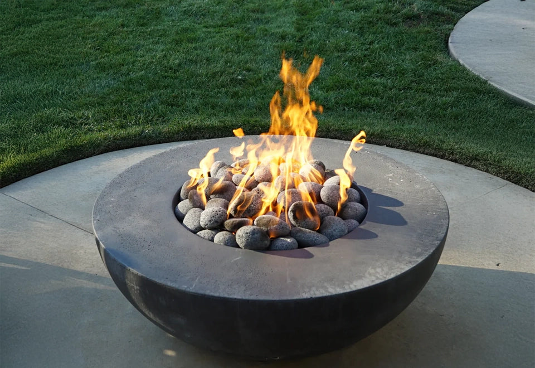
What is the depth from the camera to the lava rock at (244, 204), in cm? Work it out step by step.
Edges: (232, 207), (261, 207)
Real span across the view ≈ 15.1 cm
Span in pixels = 261 - 232 = 29 px
Focal length ≈ 560 px
Depth = focal length · real span / span in pixels = 560 · 15.1 / 29 = 291.6 cm
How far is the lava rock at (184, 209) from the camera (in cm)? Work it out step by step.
Edges: (189, 200), (176, 217)
Real span across the view ≈ 11.2 cm
Span in pixels = √((189 - 176)² + (217 - 200)²) = 21 px
Depth = focal length · real span / span in pixels = 560 · 11.2 / 21 = 298.7 cm
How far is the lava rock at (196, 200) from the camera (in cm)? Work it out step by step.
Edges: (191, 190), (202, 209)
Real span across the view ≈ 11.9 cm
Span in pixels = √((202 - 191)² + (209 - 190)²) = 22 px
Depth = focal length · real span / span in pixels = 560 · 11.9 / 22 = 302.9 cm
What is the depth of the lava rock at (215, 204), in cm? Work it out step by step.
Edges: (206, 203), (228, 203)
Real span across the view ≈ 11.5 cm
Span in pixels = 228 - 206 = 22 px
Depth = focal length · real span / span in pixels = 560 · 11.5 / 22 = 292.7 cm
